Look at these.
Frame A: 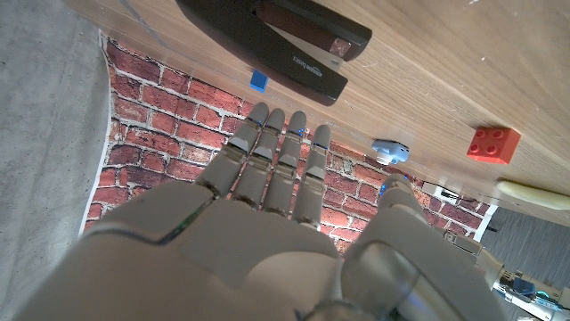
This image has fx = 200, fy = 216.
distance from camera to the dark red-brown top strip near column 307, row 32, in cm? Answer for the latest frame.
16.1 centimetres
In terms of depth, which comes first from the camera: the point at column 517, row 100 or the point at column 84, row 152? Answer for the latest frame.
The point at column 517, row 100
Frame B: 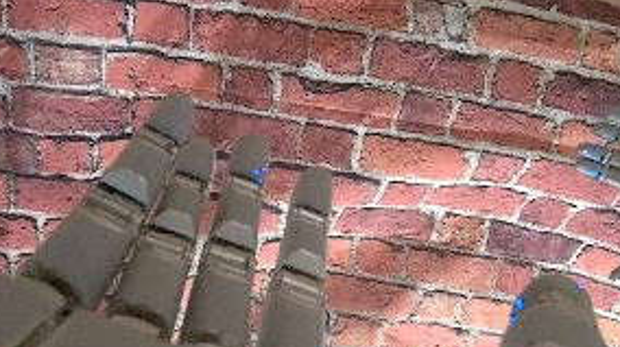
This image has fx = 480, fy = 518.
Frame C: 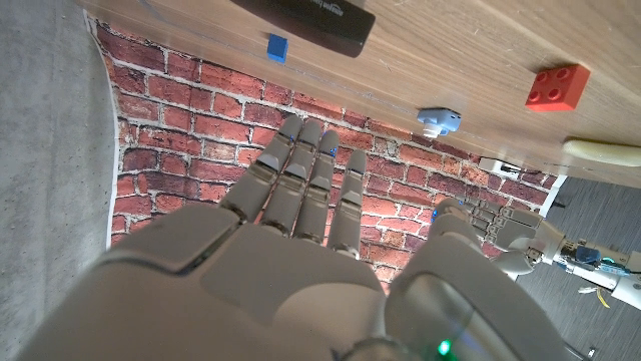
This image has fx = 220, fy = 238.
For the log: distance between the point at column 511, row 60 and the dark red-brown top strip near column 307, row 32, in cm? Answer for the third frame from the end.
13.9 centimetres
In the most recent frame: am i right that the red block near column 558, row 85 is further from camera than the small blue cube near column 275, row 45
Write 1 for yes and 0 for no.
0
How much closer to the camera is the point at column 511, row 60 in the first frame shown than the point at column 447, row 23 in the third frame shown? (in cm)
6.3 centimetres
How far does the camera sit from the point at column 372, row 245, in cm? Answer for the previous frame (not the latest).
91.8 centimetres
